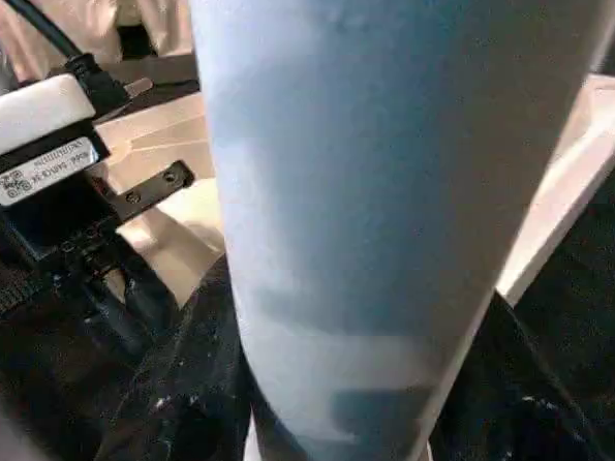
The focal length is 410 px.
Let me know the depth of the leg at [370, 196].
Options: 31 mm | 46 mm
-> 46 mm
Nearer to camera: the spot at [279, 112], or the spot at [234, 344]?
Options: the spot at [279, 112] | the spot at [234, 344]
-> the spot at [279, 112]
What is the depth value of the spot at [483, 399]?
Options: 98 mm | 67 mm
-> 67 mm
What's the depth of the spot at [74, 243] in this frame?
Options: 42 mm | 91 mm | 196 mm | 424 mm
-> 196 mm
